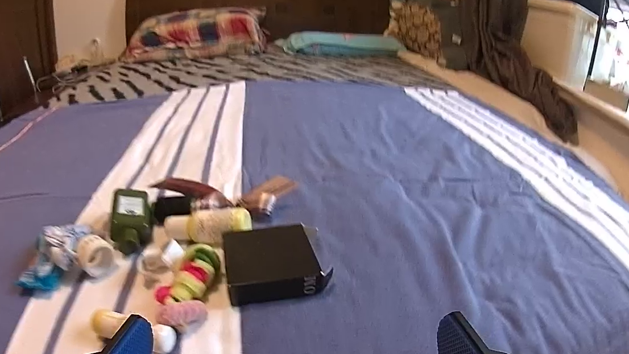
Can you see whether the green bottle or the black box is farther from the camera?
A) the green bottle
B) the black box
A
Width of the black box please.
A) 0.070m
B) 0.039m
A
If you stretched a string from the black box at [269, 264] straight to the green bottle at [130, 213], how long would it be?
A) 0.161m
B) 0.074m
A
